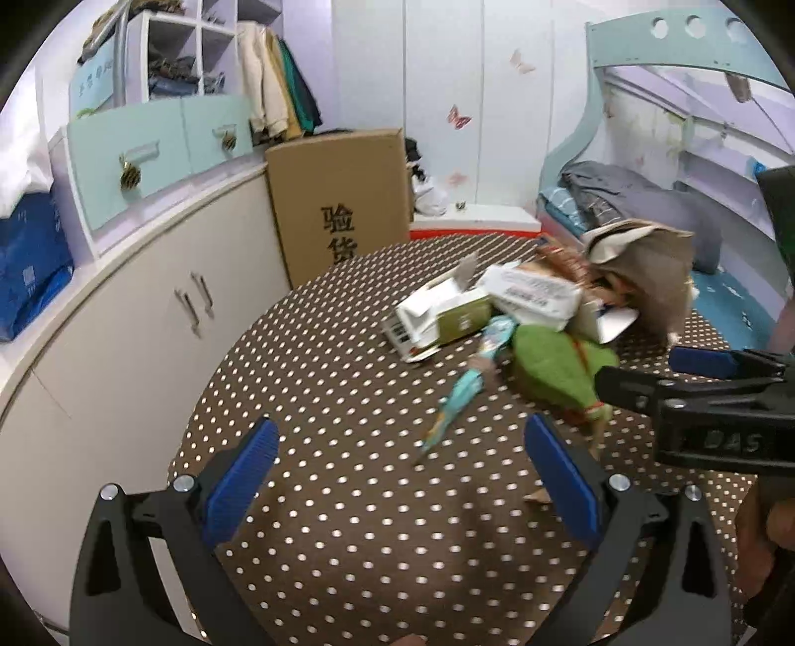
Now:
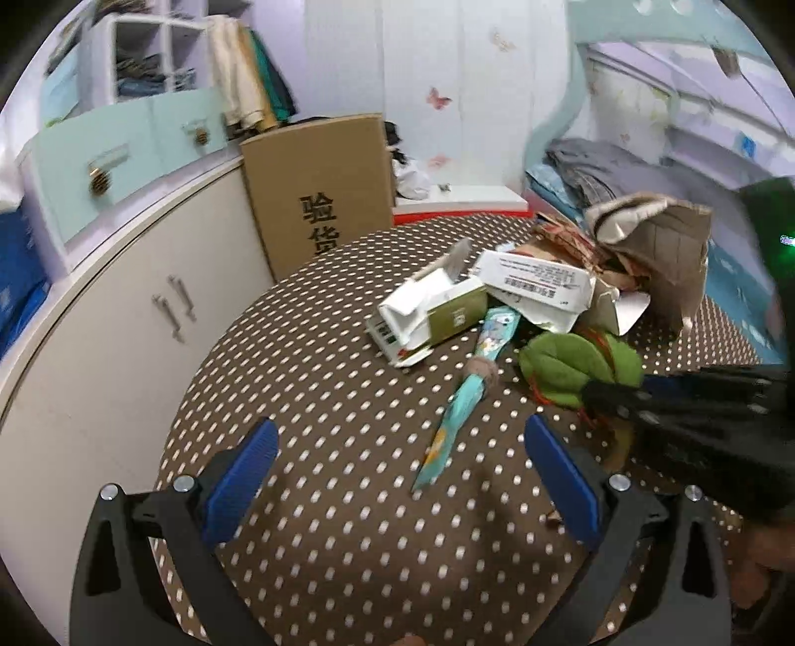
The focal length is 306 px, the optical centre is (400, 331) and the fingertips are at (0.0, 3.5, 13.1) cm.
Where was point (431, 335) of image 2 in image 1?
[439, 336]
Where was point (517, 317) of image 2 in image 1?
[514, 323]
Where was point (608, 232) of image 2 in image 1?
[599, 254]
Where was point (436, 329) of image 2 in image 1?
[444, 331]
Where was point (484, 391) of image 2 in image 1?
[482, 385]
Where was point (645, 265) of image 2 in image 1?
[633, 284]
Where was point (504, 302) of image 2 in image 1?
[504, 311]
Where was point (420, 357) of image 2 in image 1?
[429, 353]
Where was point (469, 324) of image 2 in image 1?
[473, 330]
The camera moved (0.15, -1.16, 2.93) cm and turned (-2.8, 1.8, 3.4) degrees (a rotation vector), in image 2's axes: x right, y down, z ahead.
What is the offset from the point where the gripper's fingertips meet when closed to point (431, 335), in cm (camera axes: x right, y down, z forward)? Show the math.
In image 1: (439, 336)
Lens distortion: small
With the camera's turn undone = (439, 336) rotated by (2.8, -1.8, -3.4) degrees = (429, 319)
Disparity in y = 319 − 335 = -16 px
Pixels from centre = 319 − 331 = -12 px
Depth = (focal length × move down − pixels from centre × move ahead) ÷ disparity = (306 × (-1.16) − (-12) × 2.93) ÷ (-16) = (-354.96 − (-35.16)) ÷ (-16) = -319.8 ÷ (-16) = 20.0 cm
Right of the camera = (x − centre x) × depth ÷ focal length = (431 − 400) × 20.0 ÷ 306 = 2.0 cm
Down from the camera = (y − centre y) × depth ÷ focal length = (335 − 331) × 20.0 ÷ 306 = 0.3 cm
Offset = (right, down, depth) − fingertips = (2.0, 0.3, 20.0) − (0.0, 3.5, 13.1) = (2.0, -3.2, 6.9) cm
Would the fingertips close on that exact spot? no
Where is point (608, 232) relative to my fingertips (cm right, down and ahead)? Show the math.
In image 1: (599, 254)
Lens distortion: too large to triangulate
Estimated depth ≈ 16.1 cm
Right of the camera ≈ 13.9 cm
Down from the camera ≈ -6.6 cm
Offset = (right, down, depth) − fingertips = (13.9, -6.6, 16.1) − (0.0, 3.5, 13.1) = (13.9, -10.1, 3.0) cm
Would the fingertips close on that exact spot? no
